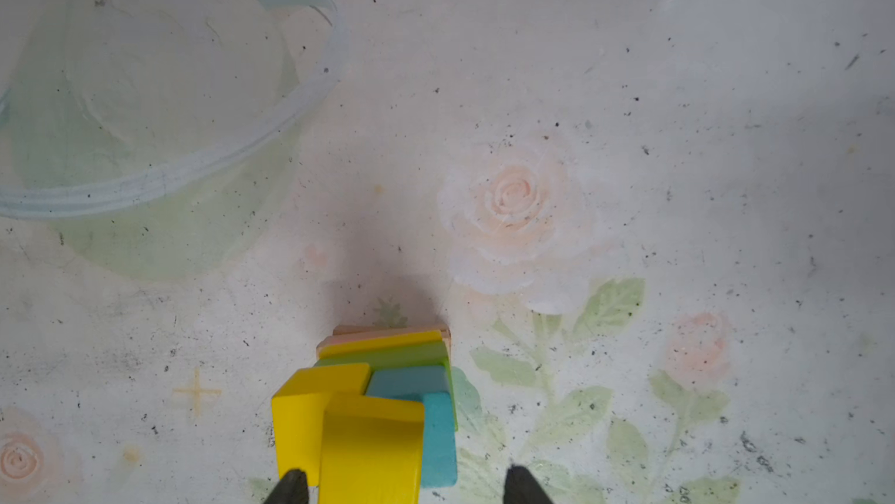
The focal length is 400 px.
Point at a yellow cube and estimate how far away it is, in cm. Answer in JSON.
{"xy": [372, 429], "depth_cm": 11.6}
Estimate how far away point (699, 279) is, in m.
0.255
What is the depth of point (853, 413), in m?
0.257
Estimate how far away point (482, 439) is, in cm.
26.6
